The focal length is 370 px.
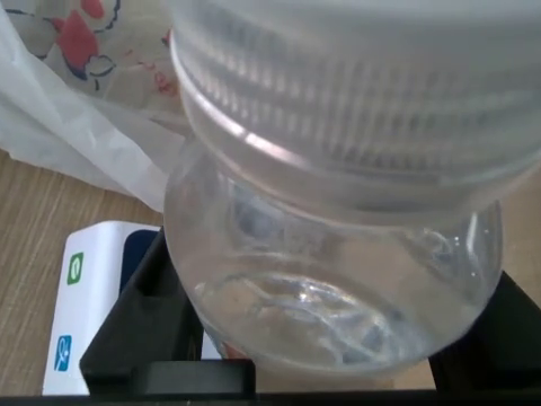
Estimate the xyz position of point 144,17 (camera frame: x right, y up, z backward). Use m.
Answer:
(-0.112, 0.166, -0.324)

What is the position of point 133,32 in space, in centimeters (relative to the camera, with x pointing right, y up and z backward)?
(-11.7, 14.6, -31.0)

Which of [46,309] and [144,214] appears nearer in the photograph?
[46,309]

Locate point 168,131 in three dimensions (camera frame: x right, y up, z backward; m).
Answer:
(-0.087, 0.061, -0.313)

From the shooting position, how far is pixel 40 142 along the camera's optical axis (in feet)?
0.71

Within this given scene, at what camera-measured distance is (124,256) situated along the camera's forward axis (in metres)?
0.22

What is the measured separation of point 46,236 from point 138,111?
123mm

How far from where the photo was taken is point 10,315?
0.22 metres

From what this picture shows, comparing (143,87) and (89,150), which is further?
(143,87)

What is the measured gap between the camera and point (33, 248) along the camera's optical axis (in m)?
0.24

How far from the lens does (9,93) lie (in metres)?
0.19

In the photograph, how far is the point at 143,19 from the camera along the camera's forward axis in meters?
0.32

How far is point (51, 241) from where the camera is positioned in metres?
0.24

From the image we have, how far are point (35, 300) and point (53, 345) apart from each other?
4.1 centimetres

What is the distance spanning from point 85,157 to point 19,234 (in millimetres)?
69

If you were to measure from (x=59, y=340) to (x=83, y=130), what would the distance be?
0.12m

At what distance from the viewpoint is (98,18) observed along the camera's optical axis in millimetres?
293

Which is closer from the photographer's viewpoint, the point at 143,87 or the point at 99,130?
the point at 99,130

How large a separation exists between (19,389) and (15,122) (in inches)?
6.06

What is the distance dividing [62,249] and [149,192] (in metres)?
0.07

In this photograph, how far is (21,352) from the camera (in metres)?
0.22
